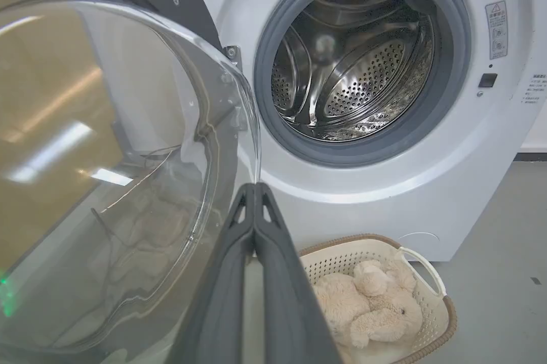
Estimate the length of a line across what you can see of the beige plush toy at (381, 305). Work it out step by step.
True size: about 16.4 cm
Endpoints: (373, 260), (388, 341)
Size in the image = sqrt((388 - 373)^2 + (341 - 260)^2) = 82 px
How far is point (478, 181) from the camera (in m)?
0.47
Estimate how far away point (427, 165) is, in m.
0.47
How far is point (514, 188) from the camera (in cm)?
86.9
